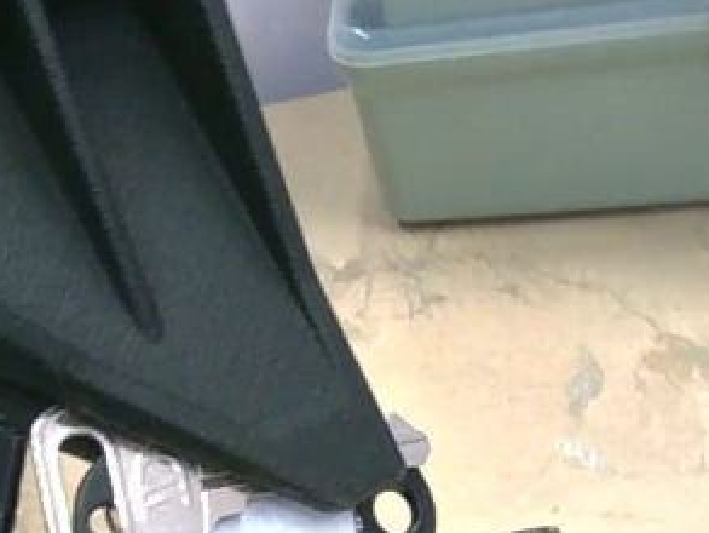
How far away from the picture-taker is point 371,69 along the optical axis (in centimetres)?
49.5

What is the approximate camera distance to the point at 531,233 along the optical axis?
21.80 inches

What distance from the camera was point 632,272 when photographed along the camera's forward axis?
0.52 meters

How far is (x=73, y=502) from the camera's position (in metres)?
0.12

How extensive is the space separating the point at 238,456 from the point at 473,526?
1.028ft

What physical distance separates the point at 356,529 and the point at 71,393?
0.04m

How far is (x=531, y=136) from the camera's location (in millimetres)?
519

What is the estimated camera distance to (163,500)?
12.3 centimetres

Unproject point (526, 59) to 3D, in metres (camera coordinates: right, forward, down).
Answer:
(0.073, 0.486, -0.089)

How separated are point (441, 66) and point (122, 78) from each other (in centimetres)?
36.8

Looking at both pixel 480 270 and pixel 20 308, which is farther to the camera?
pixel 480 270

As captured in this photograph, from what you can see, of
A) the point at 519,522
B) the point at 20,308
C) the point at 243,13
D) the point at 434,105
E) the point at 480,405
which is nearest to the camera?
the point at 20,308

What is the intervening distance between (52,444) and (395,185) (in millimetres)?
435

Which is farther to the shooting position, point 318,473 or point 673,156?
point 673,156

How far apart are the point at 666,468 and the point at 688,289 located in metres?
0.11

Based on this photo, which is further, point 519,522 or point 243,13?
point 243,13

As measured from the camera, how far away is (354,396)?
13.4 centimetres

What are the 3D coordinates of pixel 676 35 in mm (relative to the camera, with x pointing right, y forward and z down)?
(131, 472, -94)

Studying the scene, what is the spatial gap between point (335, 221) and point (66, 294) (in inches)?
18.47

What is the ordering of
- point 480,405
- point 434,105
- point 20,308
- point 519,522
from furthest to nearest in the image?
point 434,105 > point 480,405 > point 519,522 > point 20,308

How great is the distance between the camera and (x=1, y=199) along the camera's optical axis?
0.12m

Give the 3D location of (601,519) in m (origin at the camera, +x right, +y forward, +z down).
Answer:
(0.095, 0.415, 0.099)

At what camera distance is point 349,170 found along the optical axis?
625 mm
